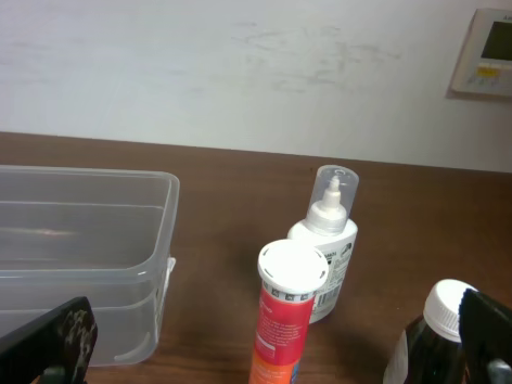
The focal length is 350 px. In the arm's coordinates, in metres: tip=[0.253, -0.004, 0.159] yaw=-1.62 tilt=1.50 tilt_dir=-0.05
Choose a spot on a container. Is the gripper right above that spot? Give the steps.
Container: at (40, 237)
Spot straight below the gripper: below the picture
Offset right in the picture ≈ -0.195 m
Offset up in the picture ≈ 0.194 m
Picture right, in the arm's axes = (cos(yaw), sin(yaw)) = (cos(-1.62), sin(-1.62)) = (-0.049, -0.999)
Picture up, in the arm's axes = (-sin(yaw), cos(yaw)) = (0.999, -0.049)
Move = offset right · picture right + offset up · picture up = -0.195 · (-0.049, -0.999) + 0.194 · (0.999, -0.049) = (0.203, 0.185) m
Goal = tip + move = (0.253, -0.004) + (0.203, 0.185) = (0.456, 0.181) m
Distance to move = √(0.203² + 0.185²) = 0.275 m
Lined up (within 0.02 m)? 0.275 ≥ 0.02, so no
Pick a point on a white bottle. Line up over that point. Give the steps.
White bottle: at (327, 230)
Spot straight below the gripper: below the picture
Offset right in the picture ≈ 0.054 m
Offset up in the picture ≈ 0.148 m
Picture right, in the arm's axes = (cos(yaw), sin(yaw)) = (cos(-1.62), sin(-1.62)) = (-0.049, -0.999)
Picture up, in the arm's axes = (-sin(yaw), cos(yaw)) = (0.999, -0.049)
Move = offset right · picture right + offset up · picture up = 0.054 · (-0.049, -0.999) + 0.148 · (0.999, -0.049) = (0.145, -0.061) m
Goal = tip + move = (0.253, -0.004) + (0.145, -0.061) = (0.398, -0.065) m
Distance to move = √(0.145² + (-0.061)²) = 0.157 m
Lined up before moving (within 0.02 m)? 0.157 ≥ 0.02, so no
